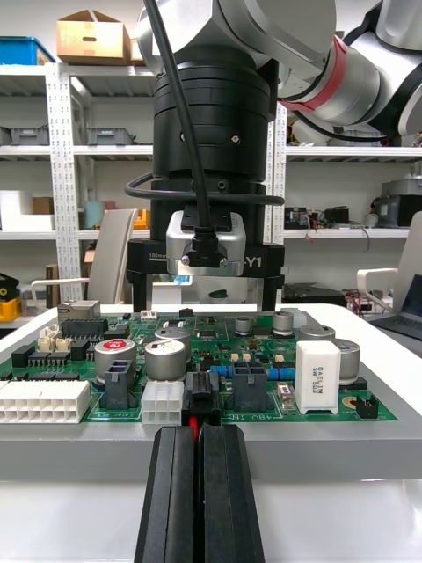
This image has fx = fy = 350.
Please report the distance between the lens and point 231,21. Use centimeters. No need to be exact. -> 23 centimeters
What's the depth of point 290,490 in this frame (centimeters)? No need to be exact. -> 12 centimeters
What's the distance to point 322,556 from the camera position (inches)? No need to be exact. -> 5 inches
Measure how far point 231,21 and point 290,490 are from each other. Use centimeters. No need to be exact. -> 27 centimeters
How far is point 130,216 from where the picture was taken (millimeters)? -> 1089 millimeters
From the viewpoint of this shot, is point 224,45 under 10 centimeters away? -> no
